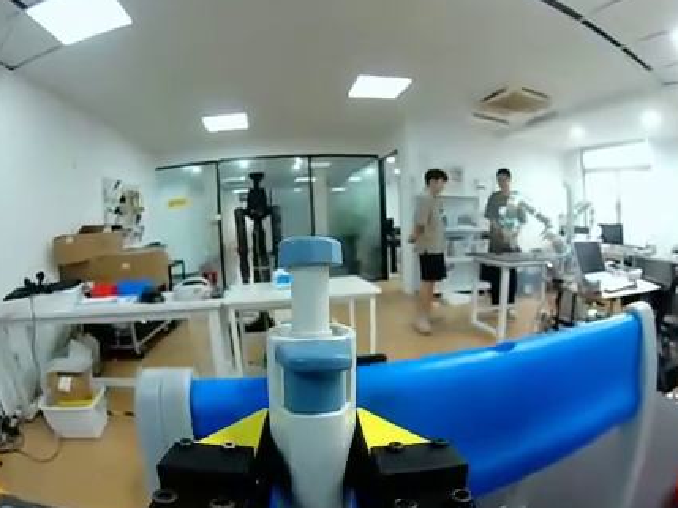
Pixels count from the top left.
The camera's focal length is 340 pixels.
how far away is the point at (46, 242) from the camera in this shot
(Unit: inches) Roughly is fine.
83 inches
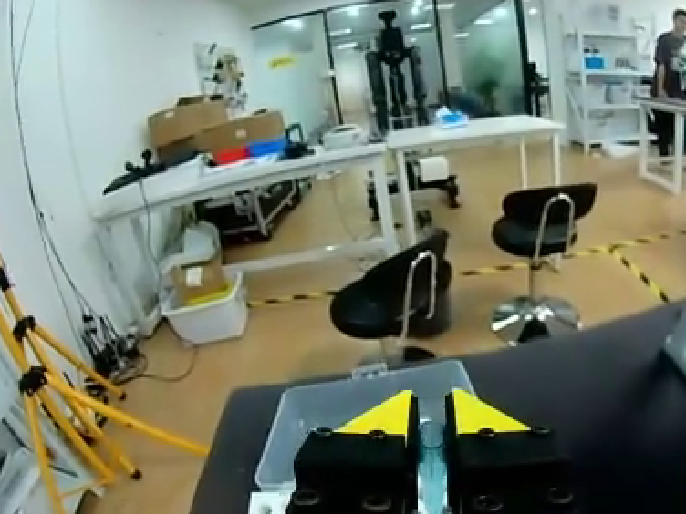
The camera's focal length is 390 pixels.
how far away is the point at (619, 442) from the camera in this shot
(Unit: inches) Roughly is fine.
7 inches
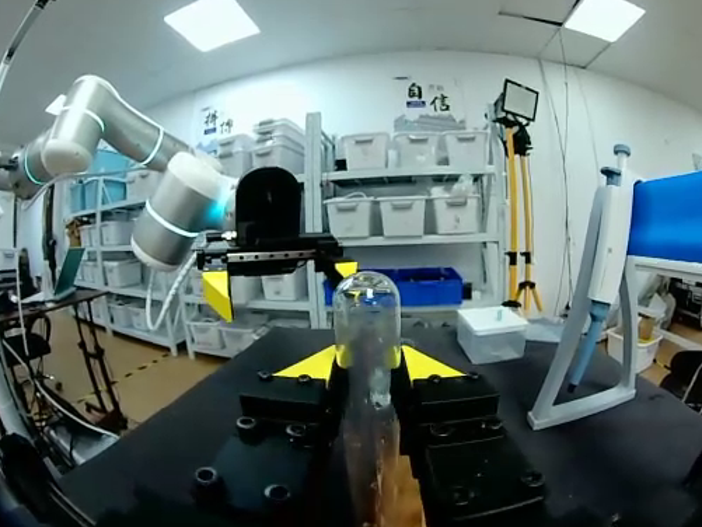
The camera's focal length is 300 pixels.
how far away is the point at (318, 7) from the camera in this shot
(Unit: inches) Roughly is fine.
61 inches
